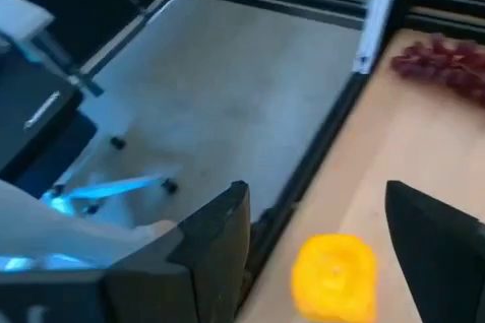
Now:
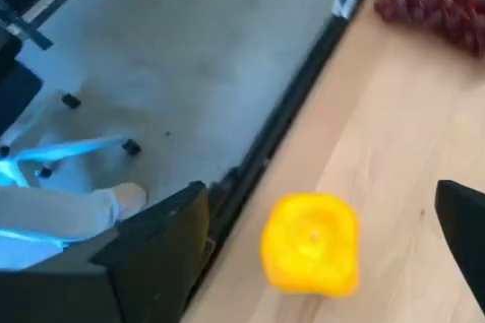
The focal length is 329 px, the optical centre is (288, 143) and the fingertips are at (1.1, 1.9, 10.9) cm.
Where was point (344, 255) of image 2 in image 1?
[363, 287]
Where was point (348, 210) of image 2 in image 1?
[367, 249]
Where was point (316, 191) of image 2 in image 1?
[339, 232]
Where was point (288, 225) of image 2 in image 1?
[314, 261]
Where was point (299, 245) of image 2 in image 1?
[324, 279]
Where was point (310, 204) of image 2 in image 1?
[334, 243]
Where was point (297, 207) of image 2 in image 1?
[322, 245]
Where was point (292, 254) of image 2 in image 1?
[318, 286]
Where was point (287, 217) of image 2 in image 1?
[313, 254]
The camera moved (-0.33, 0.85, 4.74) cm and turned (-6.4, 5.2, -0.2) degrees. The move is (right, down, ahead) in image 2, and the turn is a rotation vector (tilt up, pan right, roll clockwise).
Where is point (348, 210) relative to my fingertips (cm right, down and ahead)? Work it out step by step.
Match in image 1: (367, 249)
Lens distortion: small
Without the rotation = (367, 249) rotated by (6.4, -5.2, 0.2) degrees = (334, 208)
Disparity in x = 334 - 348 = -14 px
Pixels from centre = 334 - 288 = 46 px
Depth = (focal length × move right - pixels from centre × move ahead) / disparity = (329 × (-0.33) - 46 × 4.74) / (-14) = (-108.57 - 218.04) / (-14) = -326.61 / (-14) = 23.3 cm
Right of the camera = (x - centre x) × depth / focal length = (348 - 288) × 23.3 / 329 = 4.2 cm
Down from the camera = (y - centre y) × depth / focal length = (210 - 143) × 23.3 / 329 = 4.7 cm
From the fingertips = (right, down, depth) - fingertips = (4.2, 4.7, 23.3) - (1.1, 1.9, 10.9) = (3.1, 2.8, 12.4) cm
Between the fingers? no
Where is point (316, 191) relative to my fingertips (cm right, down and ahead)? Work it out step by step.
Match in image 1: (339, 232)
Lens distortion: small
Without the rotation = (339, 232) rotated by (6.4, -5.2, 0.2) degrees = (308, 193)
Disparity in x = 308 - 316 = -8 px, too small to triangulate
Depth ≈ 30.8 cm
Right of the camera = (x - centre x) × depth / focal length = (316 - 288) × 30.8 / 329 = 2.6 cm
Down from the camera = (y - centre y) × depth / focal length = (191 - 143) × 30.8 / 329 = 4.5 cm
From the fingertips = (right, down, depth) - fingertips = (2.6, 4.5, 30.8) - (1.1, 1.9, 10.9) = (1.5, 2.6, 19.9) cm
Between the fingers? no
